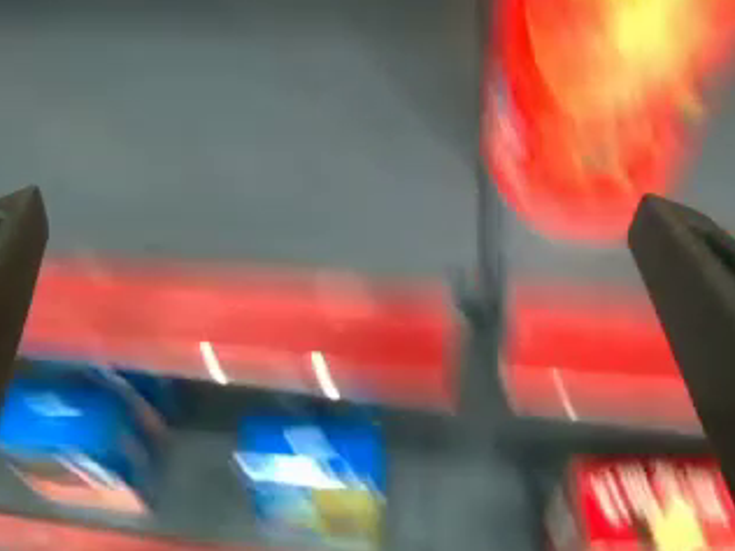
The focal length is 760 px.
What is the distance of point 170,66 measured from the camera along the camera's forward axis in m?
0.346

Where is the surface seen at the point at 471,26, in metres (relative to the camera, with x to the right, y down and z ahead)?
(0.048, -0.116, 0.356)

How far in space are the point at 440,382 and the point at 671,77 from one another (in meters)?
0.132

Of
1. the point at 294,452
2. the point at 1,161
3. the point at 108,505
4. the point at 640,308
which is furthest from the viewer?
the point at 108,505

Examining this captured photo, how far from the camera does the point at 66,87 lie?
1.116 feet

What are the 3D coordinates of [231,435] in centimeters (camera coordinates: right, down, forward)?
(-12.1, 14.1, 66.8)

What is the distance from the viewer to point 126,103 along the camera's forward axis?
33.3 centimetres

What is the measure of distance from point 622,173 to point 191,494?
494mm

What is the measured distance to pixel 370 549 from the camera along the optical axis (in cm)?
61.8

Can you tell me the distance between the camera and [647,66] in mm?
229

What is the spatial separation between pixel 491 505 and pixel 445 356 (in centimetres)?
39.4

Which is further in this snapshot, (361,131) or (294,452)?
(294,452)

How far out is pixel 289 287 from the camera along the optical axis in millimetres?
277

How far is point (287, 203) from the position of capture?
29.8 centimetres

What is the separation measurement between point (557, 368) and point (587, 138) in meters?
0.084

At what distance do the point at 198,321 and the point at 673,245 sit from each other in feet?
0.675

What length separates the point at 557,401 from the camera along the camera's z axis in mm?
295

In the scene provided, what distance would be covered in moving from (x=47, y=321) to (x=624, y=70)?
0.755ft

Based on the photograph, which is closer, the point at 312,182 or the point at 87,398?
the point at 312,182

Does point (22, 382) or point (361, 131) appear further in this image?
point (22, 382)

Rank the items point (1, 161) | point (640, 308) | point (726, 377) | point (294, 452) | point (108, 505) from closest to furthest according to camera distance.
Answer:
1. point (726, 377)
2. point (640, 308)
3. point (1, 161)
4. point (294, 452)
5. point (108, 505)

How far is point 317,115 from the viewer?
325 millimetres

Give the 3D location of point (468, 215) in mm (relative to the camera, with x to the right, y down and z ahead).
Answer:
(37, -23, 292)
